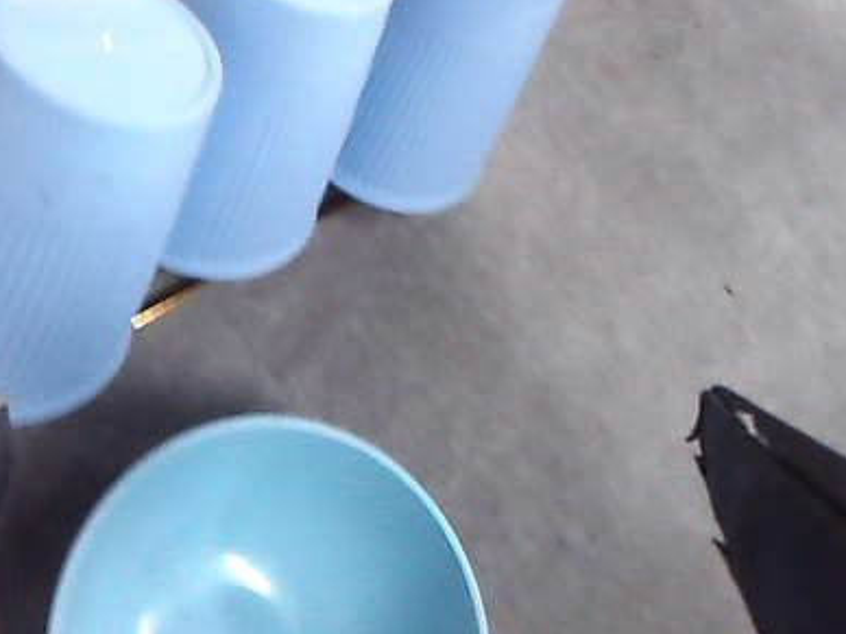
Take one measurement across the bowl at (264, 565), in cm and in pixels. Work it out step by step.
Physical size ≈ 11.5 cm
Edges: (68, 562), (467, 562)
Size in the image = 467 − 68 = 399 px
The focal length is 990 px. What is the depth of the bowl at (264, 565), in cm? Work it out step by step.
Depth = focal length × physical size ÷ size in the image = 990 × 11.5 ÷ 399 = 28.5 cm
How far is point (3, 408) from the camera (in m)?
0.12
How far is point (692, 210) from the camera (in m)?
0.51
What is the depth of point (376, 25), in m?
0.28
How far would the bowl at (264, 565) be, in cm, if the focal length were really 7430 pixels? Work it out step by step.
Depth = focal length × physical size ÷ size in the image = 7430 × 11.5 ÷ 399 = 214.1 cm
